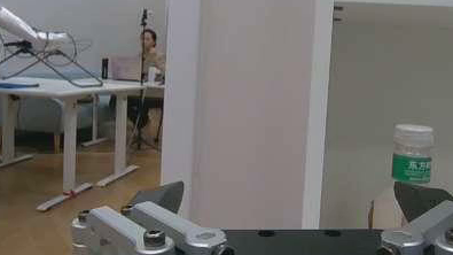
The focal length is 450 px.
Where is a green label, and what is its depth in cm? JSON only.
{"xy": [408, 169], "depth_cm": 46.7}
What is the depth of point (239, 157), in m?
0.74
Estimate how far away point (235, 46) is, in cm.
72.8
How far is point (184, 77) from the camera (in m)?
0.73
